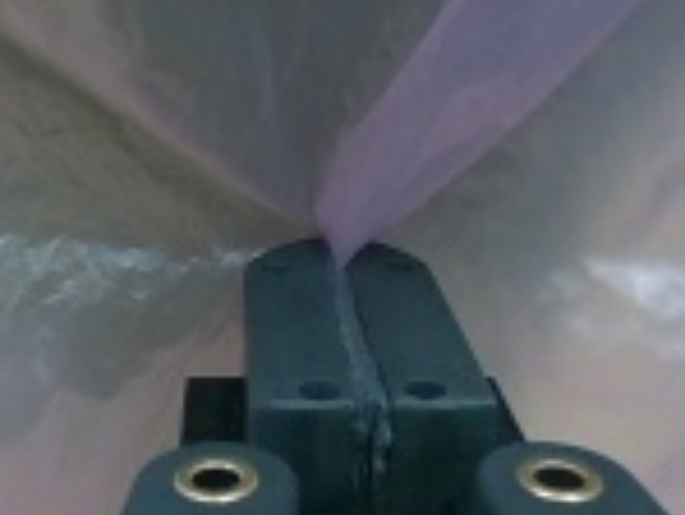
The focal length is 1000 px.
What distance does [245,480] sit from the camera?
74mm

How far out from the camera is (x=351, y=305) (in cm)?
10.3

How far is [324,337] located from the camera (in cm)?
9.4

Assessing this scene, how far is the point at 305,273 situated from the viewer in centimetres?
11.2

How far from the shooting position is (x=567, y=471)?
77 millimetres

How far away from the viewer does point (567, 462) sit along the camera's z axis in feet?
0.257

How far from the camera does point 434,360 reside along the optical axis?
0.090 metres

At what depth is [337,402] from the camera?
0.083 meters

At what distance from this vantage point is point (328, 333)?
0.311 ft
